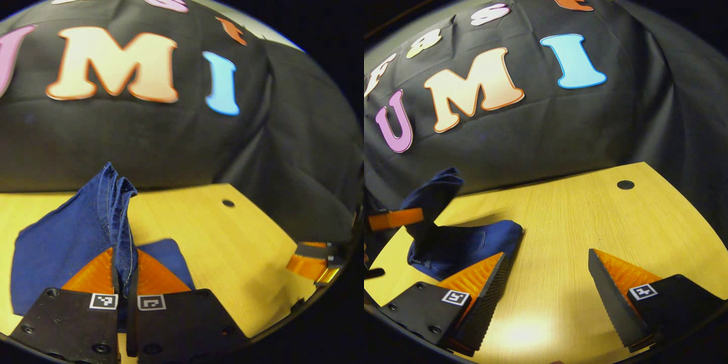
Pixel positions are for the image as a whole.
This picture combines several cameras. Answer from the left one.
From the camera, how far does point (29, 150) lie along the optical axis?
0.257 meters

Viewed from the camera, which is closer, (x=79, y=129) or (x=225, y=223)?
(x=79, y=129)

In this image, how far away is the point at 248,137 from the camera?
1.953ft

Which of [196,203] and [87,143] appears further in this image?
[196,203]

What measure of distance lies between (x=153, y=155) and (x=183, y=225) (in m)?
0.230

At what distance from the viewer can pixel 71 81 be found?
0.229m

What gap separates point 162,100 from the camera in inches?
14.34

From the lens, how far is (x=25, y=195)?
30.6 cm

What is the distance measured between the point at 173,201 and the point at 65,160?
336mm

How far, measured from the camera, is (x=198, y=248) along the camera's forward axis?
35.0cm

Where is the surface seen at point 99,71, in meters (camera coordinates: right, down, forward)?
(-0.156, -0.287, 0.248)

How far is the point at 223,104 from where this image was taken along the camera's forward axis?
0.445 m

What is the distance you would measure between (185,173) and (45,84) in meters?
0.497

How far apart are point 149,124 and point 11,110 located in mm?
361

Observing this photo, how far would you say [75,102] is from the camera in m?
0.264

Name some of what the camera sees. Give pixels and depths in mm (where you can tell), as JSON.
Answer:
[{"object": "blue jeans", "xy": [59, 247]}, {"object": "yellow wooden table", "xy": [200, 227], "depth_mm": 414}]

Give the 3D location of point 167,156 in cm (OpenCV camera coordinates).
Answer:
(-4.1, -8.2, 46.6)

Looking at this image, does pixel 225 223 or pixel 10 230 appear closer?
pixel 10 230
